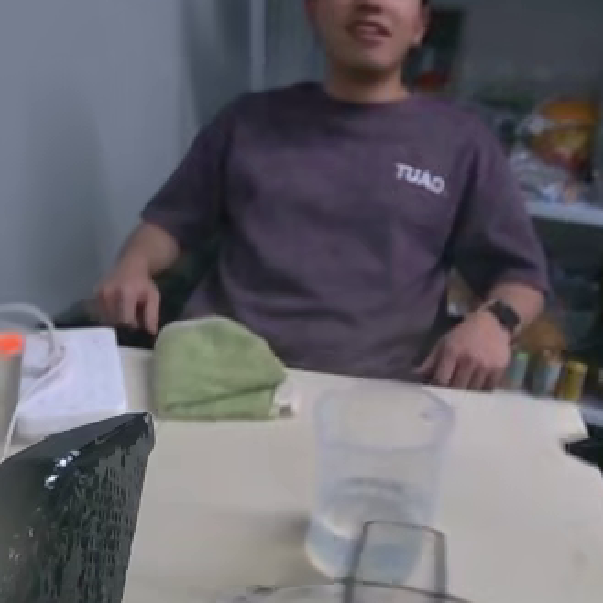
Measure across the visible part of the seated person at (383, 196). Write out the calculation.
True span ≈ 54.1 cm
Opposite edges: (225, 106), (547, 290)
Span in the image = √((547 − 225)² + (290 − 106)²) = 371 px
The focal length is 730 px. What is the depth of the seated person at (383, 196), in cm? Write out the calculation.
Distance = focal length × true span / span in the image = 730 × 54.1 / 371 = 106.5 cm
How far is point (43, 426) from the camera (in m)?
0.589
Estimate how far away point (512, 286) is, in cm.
103.6
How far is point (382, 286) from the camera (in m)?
1.025
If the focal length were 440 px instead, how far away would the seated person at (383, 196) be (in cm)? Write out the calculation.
Distance = focal length × true span / span in the image = 440 × 54.1 / 371 = 64.2 cm
